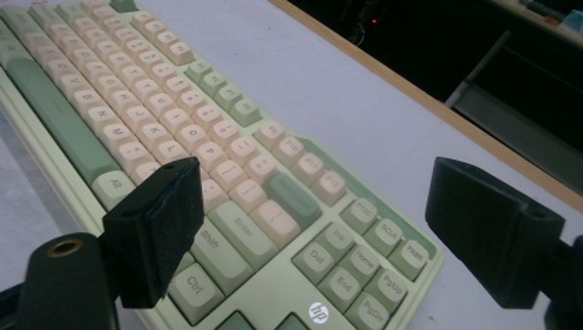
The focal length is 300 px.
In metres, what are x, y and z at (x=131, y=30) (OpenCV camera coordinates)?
(-0.135, -0.113, 0.251)

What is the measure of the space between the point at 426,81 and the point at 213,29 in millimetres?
1535

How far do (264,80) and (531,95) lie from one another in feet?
4.912

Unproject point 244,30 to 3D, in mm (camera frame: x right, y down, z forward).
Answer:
(-62, -178, 397)

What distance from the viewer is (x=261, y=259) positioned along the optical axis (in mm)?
155

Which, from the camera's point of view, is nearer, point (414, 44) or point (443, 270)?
point (443, 270)

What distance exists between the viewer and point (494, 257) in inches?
2.85

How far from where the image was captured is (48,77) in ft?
0.671

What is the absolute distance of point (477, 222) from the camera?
0.078m

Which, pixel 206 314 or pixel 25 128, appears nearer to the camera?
pixel 206 314

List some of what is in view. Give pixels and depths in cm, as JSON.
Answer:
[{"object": "keyboard", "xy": [139, 90], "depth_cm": 21.1}, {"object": "tabletop", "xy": [330, 90], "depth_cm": 35.7}]

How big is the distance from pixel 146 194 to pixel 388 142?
0.284m

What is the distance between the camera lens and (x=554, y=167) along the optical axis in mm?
1362

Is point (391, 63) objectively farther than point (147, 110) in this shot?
Yes

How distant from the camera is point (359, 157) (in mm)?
285

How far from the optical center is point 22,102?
0.185 metres

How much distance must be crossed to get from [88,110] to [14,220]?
74mm

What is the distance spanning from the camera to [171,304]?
5.30 inches
